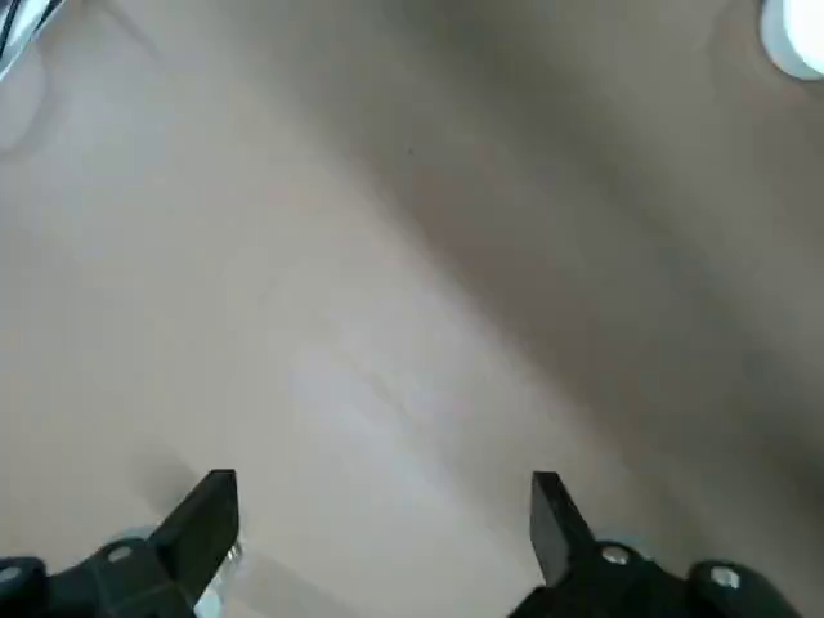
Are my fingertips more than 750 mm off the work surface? nope
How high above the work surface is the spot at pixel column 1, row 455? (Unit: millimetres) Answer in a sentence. Relative to the work surface, the height of the spot at pixel column 1, row 455 is 0 mm.
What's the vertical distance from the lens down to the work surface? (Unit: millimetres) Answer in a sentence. The lens's height over the work surface is 480 mm.
